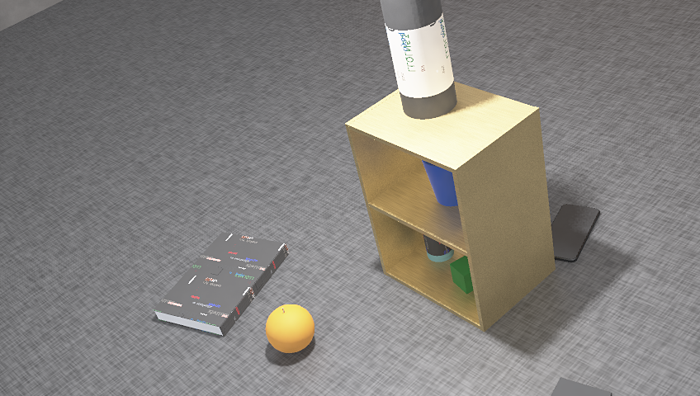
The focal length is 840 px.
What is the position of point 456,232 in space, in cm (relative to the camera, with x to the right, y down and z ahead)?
(17.0, 5.5, 134.0)

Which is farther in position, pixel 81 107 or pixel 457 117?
pixel 81 107

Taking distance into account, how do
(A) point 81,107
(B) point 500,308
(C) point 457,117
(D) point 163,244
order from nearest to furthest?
(C) point 457,117 → (B) point 500,308 → (D) point 163,244 → (A) point 81,107

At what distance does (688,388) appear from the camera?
3.980 feet

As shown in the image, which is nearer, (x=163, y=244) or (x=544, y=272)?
(x=544, y=272)

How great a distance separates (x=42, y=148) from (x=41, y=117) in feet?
0.650

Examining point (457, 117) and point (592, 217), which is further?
point (592, 217)

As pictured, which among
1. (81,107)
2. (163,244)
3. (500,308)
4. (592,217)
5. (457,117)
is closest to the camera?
(457,117)

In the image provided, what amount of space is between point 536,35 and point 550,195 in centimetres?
68.0

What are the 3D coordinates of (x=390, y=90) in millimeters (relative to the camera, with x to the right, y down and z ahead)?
(100, -270, 2107)

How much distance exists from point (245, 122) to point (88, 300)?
0.654 m

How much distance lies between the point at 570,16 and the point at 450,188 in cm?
105.2

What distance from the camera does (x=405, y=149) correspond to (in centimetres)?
127.0

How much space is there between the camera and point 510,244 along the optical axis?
1351 millimetres

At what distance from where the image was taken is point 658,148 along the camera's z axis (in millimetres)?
1680

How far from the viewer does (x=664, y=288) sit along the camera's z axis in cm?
137.7

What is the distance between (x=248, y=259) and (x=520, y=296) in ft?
1.752

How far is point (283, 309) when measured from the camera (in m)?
1.410

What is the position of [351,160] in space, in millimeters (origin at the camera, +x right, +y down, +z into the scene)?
(3, -84, 1888)

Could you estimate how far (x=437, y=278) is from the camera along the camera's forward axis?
1503 mm

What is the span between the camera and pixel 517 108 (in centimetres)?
129.1

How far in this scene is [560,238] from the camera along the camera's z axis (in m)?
1.516

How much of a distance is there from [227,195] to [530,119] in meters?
0.827
